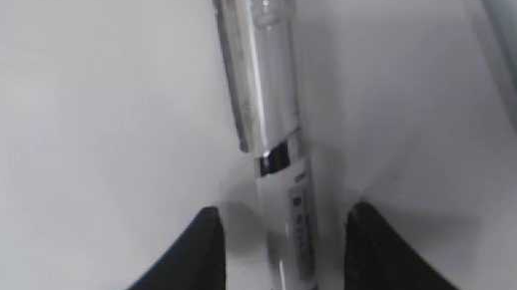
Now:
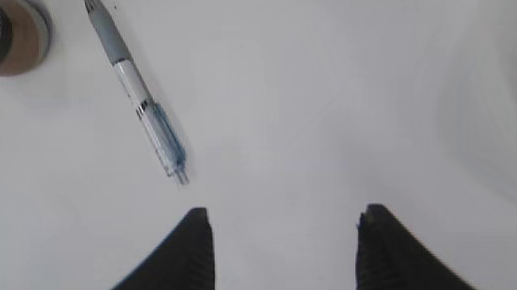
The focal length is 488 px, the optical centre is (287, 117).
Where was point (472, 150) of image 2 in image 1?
out of view
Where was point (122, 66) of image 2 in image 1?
out of view
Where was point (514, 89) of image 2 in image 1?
out of view
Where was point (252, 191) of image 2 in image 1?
out of view
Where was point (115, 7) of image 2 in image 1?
out of view
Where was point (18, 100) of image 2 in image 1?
out of view
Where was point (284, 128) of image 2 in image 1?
out of view
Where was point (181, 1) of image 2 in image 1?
out of view
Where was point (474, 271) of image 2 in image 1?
out of view
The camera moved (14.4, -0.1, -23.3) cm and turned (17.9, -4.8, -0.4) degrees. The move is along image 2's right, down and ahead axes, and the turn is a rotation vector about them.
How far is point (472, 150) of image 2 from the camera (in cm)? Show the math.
In image 1: out of view, so can't triangulate
Estimated depth ≈ 29.1 cm
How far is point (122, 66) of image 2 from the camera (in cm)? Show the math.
In image 1: out of view, so can't triangulate
Estimated depth ≈ 32.7 cm
